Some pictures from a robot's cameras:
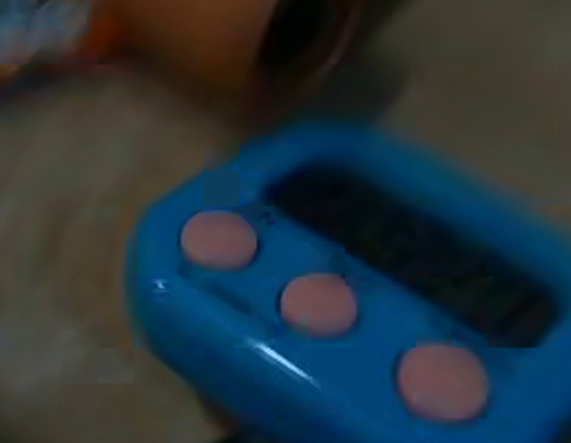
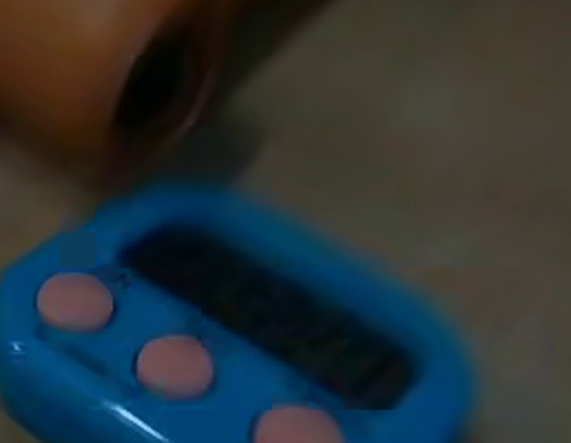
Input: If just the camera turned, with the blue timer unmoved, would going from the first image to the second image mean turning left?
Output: no
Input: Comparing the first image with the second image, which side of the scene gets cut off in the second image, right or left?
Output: left
